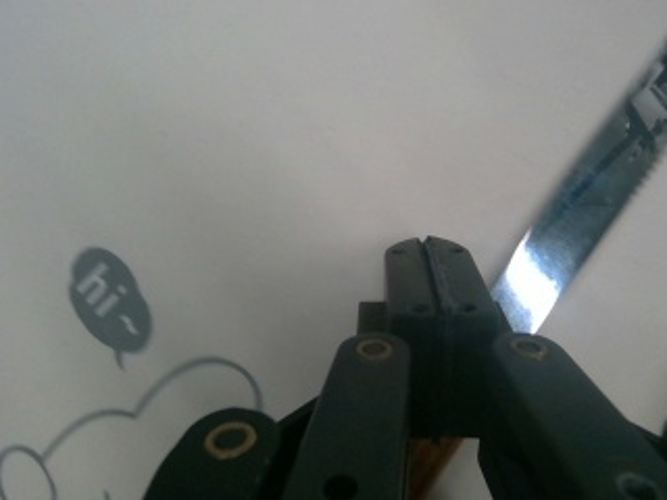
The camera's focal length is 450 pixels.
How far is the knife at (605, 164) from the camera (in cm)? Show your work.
Actual span ≈ 1.6 cm
Edges: (583, 149), (636, 186)
Span in pixels = sqrt((636 - 583)^2 + (186 - 149)^2) = 65 px
Depth = focal length * actual span / span in pixels = 450 * 1.6 / 65 = 11.1 cm
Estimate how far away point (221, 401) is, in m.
0.117
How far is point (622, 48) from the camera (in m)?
0.117
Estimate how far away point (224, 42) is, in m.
0.131
